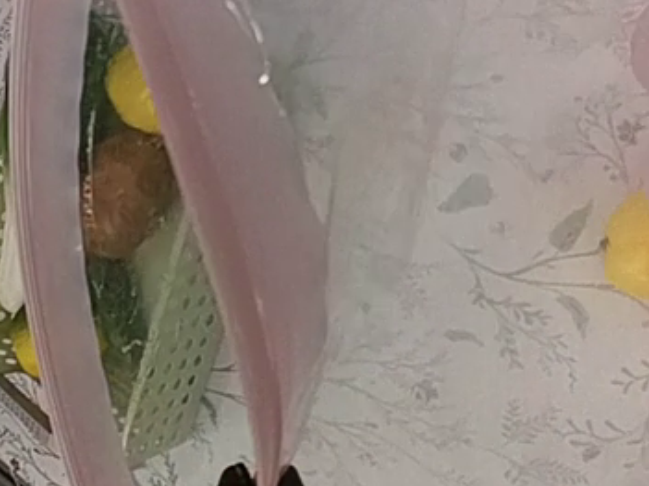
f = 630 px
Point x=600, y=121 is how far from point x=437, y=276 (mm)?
around 124 millimetres
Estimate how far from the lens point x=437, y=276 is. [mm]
around 355 millimetres
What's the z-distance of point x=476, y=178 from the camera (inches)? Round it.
around 14 inches
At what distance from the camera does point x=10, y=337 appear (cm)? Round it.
around 46 centimetres
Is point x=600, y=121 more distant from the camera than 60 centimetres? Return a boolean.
false
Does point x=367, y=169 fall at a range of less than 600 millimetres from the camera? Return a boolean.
true
